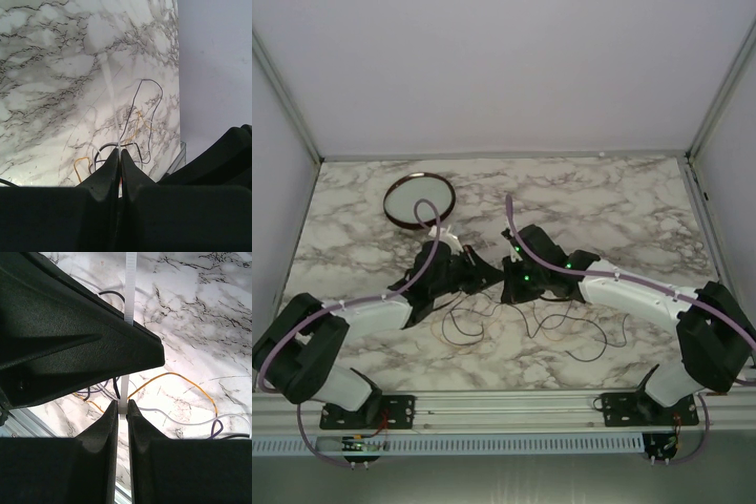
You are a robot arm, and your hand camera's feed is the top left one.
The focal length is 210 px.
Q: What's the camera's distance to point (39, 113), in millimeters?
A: about 210 millimeters
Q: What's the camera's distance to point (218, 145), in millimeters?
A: about 142 millimeters
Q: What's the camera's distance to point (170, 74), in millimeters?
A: about 565 millimeters
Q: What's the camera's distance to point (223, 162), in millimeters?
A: about 133 millimeters
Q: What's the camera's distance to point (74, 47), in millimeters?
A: about 247 millimeters
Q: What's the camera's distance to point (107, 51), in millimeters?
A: about 306 millimeters
